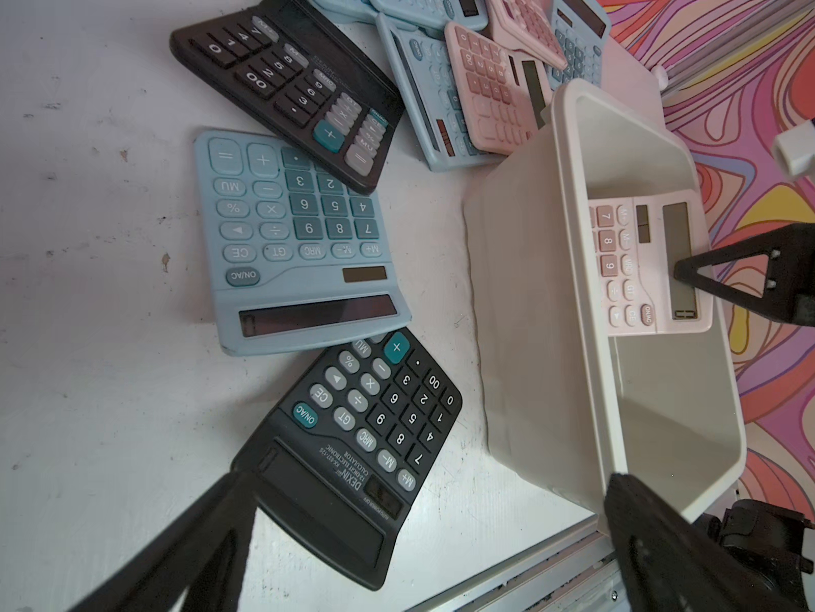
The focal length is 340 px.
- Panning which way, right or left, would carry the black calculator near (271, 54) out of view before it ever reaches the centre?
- Right.
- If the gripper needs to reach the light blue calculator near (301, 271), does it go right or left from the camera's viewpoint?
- Left.
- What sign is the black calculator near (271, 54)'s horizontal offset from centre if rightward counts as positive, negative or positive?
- Negative.
